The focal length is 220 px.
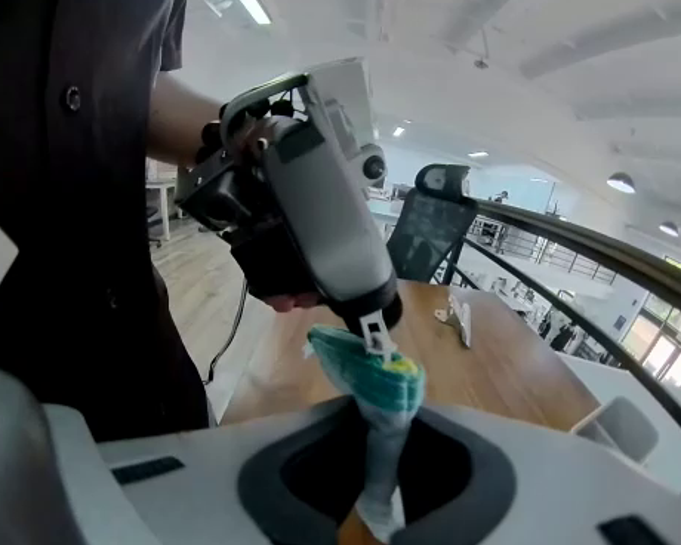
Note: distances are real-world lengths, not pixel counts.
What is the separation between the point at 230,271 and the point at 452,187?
2.136m

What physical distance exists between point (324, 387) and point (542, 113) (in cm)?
542.4

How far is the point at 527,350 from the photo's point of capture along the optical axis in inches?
13.84

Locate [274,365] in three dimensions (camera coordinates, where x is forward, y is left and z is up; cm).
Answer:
(30.0, 9.5, -12.8)

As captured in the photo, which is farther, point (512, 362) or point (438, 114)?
point (438, 114)

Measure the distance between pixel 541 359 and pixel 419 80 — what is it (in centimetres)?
459.4

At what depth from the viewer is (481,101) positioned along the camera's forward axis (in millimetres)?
2962

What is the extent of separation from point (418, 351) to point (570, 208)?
6320mm

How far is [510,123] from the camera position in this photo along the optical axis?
3047mm

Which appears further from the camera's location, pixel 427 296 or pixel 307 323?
pixel 427 296

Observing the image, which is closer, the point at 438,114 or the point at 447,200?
the point at 447,200

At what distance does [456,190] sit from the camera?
875 millimetres

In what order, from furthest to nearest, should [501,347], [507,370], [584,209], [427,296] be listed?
[584,209] > [427,296] > [501,347] > [507,370]

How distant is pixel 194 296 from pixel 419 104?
455.7 cm

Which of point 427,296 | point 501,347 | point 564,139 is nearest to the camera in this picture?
point 501,347

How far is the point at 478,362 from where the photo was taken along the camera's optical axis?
326 mm

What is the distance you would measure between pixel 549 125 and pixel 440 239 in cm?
474.4

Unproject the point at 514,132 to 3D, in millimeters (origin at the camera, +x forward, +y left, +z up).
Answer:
(3138, -3269, 2838)

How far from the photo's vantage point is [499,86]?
2.648 m

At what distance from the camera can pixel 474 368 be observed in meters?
0.313

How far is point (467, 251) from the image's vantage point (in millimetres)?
4029

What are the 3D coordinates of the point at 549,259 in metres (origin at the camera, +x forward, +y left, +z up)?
(4.102, -5.200, 0.376)

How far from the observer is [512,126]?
3061mm
